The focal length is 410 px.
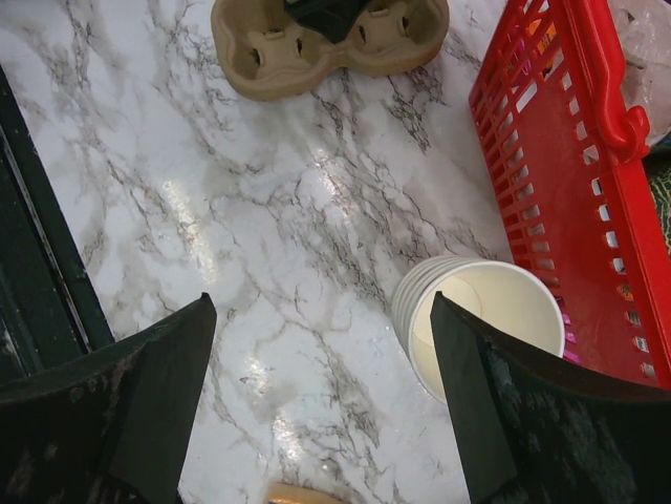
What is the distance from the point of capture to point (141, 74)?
1.437ft

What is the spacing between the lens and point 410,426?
424 mm

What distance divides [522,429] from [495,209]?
385 millimetres

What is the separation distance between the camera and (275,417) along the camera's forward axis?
424mm

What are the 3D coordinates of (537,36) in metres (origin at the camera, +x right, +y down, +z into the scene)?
(0.125, -0.137, 0.257)

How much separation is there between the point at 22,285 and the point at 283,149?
31.1 centimetres

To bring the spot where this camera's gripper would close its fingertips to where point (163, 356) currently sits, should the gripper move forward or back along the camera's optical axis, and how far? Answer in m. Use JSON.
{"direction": "back", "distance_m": 0.044}

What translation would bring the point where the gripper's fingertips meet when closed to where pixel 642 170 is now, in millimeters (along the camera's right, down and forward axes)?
(151, -59, 45)

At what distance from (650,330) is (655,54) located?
156mm

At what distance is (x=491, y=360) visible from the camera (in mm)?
93

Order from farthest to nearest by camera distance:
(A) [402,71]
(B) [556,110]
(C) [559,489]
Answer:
(A) [402,71] > (B) [556,110] > (C) [559,489]

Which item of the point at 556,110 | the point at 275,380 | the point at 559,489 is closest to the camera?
the point at 559,489

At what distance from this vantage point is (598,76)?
19.2cm

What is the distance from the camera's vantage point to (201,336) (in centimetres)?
13.6

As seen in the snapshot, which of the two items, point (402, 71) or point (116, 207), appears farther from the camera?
point (116, 207)

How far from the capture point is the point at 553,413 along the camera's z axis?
66mm

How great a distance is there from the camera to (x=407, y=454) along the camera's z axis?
422 millimetres

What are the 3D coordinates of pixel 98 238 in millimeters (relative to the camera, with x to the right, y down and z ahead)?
(-254, -16, 432)

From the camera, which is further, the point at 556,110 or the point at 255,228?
the point at 255,228

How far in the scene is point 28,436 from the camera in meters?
0.06

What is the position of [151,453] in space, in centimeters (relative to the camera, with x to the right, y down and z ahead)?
(-4.5, 4.8, 9.9)

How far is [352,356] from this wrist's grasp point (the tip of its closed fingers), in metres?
0.29

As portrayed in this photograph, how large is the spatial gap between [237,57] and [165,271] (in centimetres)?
22.5

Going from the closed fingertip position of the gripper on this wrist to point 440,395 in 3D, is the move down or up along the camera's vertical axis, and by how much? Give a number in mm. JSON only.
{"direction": "down", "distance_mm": 61}

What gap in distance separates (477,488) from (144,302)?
40.5 centimetres

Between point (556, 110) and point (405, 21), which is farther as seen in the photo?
point (405, 21)

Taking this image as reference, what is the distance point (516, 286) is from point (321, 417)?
260 millimetres
